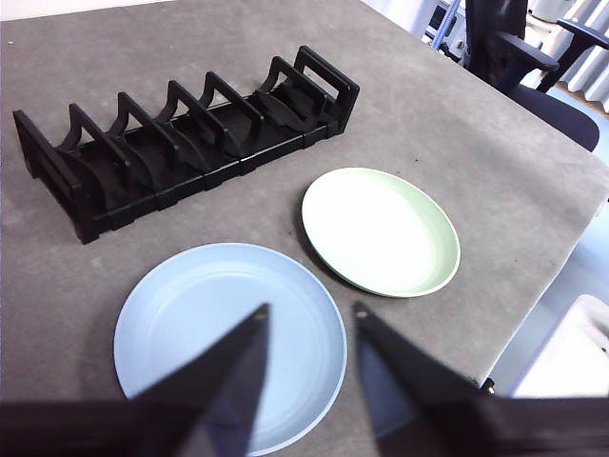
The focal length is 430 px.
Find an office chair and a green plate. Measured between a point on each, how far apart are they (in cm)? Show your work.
Office chair: at (514, 52), depth ≈ 133.3 cm
Green plate: at (381, 231), depth ≈ 54.3 cm
Gap in the image plane ≈ 76.3 cm
Depth gap = 133.3 − 54.3 = 79.0 cm
Distance = √(gap in the image plane² + depth gap²) = √(76.3² + 79.0²) = 109.8 cm
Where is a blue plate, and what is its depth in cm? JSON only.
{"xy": [200, 309], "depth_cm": 40.9}
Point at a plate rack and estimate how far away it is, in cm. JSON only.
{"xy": [186, 133], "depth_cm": 52.8}
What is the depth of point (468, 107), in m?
0.830
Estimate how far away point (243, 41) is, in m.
0.768
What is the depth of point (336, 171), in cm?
56.3
